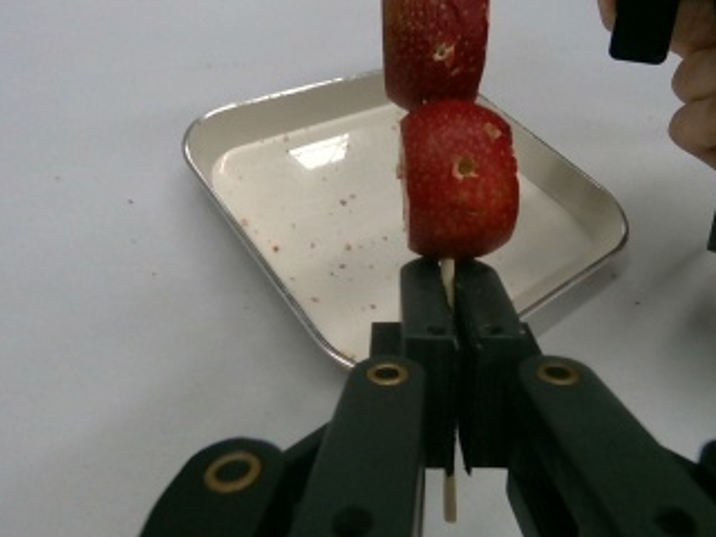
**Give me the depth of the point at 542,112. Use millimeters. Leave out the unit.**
285

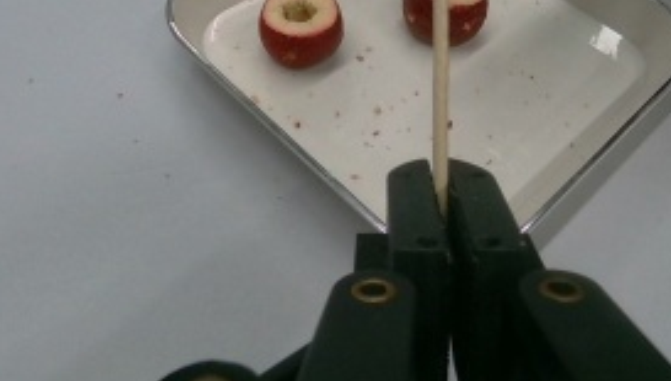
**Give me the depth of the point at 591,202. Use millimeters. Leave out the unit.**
167

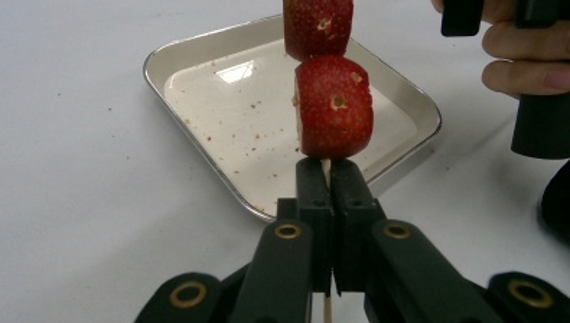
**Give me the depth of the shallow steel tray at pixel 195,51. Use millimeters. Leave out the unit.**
215

